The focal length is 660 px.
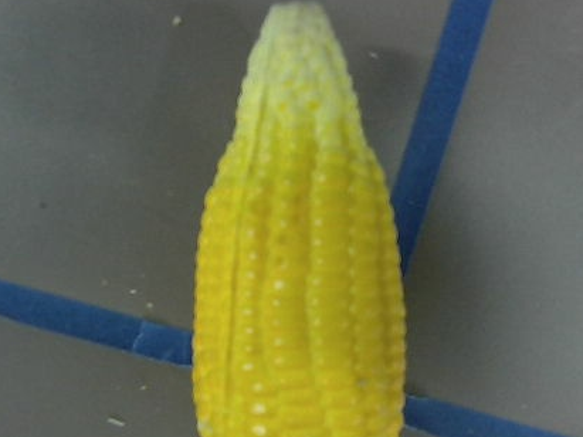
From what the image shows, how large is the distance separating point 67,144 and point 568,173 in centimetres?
13.1

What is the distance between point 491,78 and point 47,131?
115 mm

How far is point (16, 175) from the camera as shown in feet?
0.550

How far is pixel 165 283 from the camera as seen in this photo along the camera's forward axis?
0.570 feet

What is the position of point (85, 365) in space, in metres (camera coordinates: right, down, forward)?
(-0.056, 0.040, 0.174)

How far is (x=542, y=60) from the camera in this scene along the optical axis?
0.177 metres

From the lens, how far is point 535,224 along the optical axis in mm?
181

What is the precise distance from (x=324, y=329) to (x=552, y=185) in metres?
0.088

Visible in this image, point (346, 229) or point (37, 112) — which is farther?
point (37, 112)

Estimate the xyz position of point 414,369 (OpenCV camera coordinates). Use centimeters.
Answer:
(3.4, 4.2, 18.2)

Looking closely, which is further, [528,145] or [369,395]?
[528,145]

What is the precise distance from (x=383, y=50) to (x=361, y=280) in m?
0.071

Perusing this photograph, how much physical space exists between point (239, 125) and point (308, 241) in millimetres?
28

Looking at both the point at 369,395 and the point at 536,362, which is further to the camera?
the point at 536,362

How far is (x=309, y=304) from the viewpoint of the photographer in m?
0.126

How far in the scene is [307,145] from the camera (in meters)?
0.128

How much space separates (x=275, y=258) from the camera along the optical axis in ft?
0.414

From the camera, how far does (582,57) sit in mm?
178

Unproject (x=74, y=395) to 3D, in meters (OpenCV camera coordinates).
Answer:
(-0.059, 0.048, 0.174)

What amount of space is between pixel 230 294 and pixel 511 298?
9.0 centimetres

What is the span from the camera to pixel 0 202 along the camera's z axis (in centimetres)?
16.8
